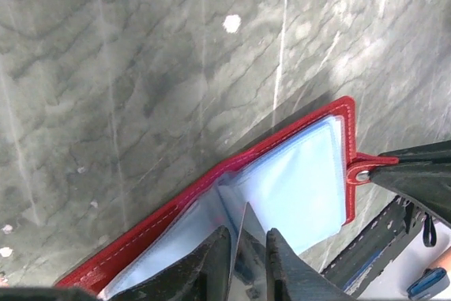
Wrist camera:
Question: What is the remaining forward travel for the fingers to reach the wallet? No need to be exact.
Answer: 33 mm.

Question: What's the distance from the claw tips to the red cover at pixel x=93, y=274? No need to be exact.
Answer: 65 mm.

Question: Give the lateral move that would center the gripper on the wallet. No need to be exact.
Answer: 21 mm right.

